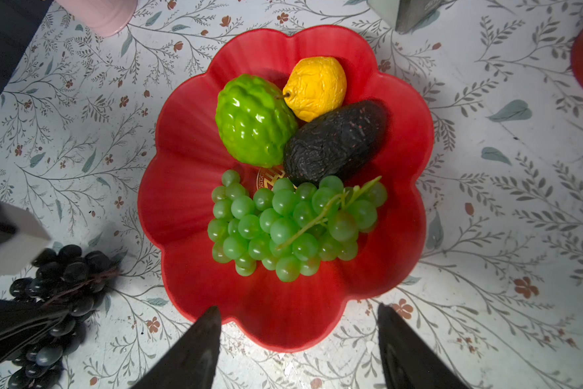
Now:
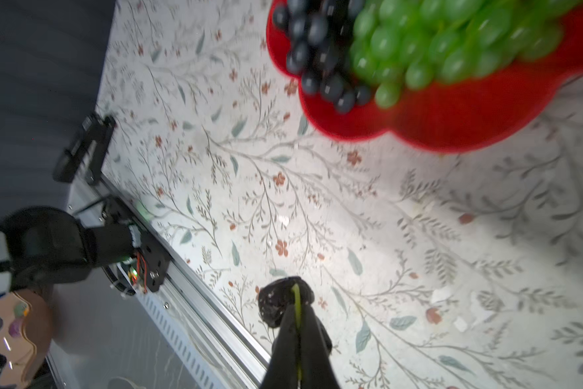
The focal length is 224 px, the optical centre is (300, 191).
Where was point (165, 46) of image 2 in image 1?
[49, 155]
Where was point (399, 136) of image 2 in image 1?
[243, 327]
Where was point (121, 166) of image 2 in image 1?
out of view
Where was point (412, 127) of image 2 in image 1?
[261, 309]
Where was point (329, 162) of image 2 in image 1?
hidden
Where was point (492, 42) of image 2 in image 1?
[306, 260]
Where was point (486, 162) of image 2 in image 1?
hidden
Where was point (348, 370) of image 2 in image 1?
out of view
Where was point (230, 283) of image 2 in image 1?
out of view
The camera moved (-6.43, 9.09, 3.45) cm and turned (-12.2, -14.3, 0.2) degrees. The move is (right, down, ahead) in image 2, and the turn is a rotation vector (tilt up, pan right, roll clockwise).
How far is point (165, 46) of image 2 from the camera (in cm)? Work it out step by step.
Match in image 1: (49, 155)
Lens distortion: small, but non-square pixels can throw off triangulation
Depth by eye: about 35.9 cm
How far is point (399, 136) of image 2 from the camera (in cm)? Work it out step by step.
Match in image 1: (243, 327)
Lens distortion: small, but non-square pixels can throw off triangulation
Depth by eye: about 15.1 cm
